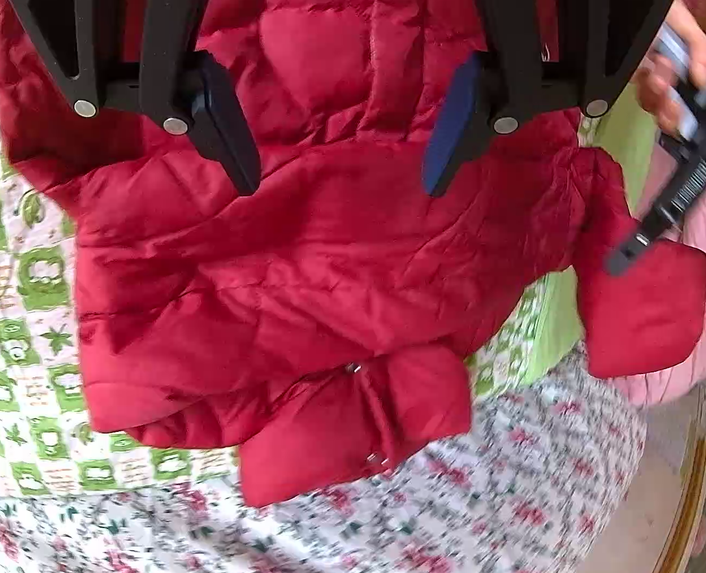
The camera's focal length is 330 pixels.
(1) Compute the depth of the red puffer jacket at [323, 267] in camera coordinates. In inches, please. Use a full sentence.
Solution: The z-distance from the camera to the red puffer jacket at [323, 267] is 8.4 inches.
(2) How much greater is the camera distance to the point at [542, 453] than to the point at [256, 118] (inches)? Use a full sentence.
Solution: The depth gap between the point at [256, 118] and the farther point at [542, 453] is 8.9 inches.
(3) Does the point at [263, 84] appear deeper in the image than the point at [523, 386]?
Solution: No.
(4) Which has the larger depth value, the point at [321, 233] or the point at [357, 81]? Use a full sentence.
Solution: Ranking the point at [321, 233] and the point at [357, 81] by depth, the farther comes out as the point at [321, 233].
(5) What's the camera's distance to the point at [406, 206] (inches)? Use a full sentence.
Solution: The image puts the point at [406, 206] at a depth of 7.7 inches.
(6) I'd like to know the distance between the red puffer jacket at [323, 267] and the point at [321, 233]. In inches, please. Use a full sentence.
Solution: As the crow flies, the red puffer jacket at [323, 267] to the point at [321, 233] is 1.0 inches.
